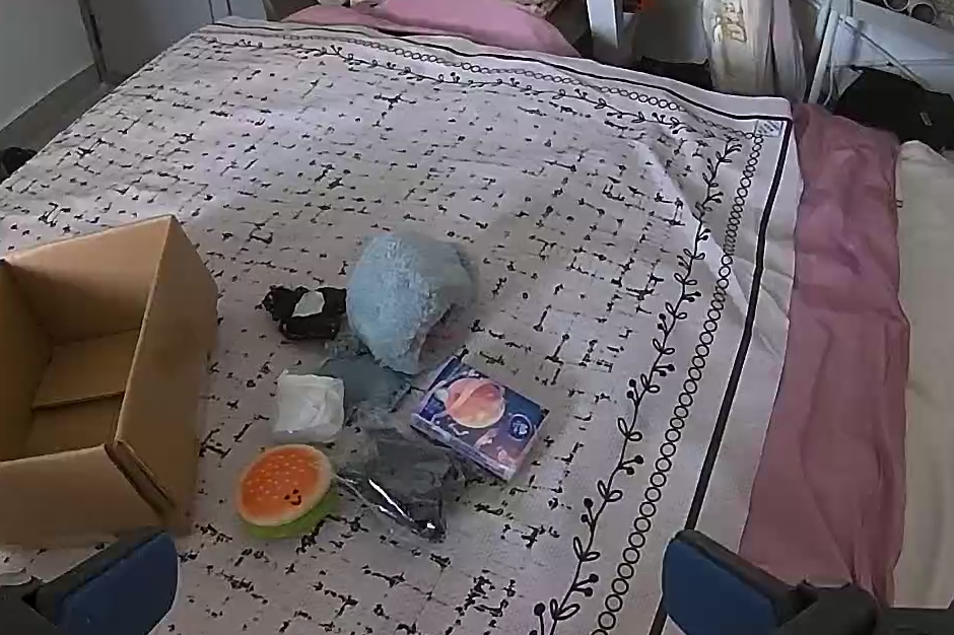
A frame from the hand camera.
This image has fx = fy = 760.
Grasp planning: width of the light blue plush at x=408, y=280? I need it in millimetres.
It measures about 64 mm.
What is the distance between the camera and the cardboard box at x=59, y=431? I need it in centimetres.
Close to 49.0 cm.
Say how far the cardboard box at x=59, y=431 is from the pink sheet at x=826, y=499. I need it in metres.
Roughly 0.503 m in a straight line.
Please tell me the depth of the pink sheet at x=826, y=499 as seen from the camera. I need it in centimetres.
39.6 cm or so.
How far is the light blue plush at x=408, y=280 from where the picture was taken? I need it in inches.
Maybe 17.9 in.
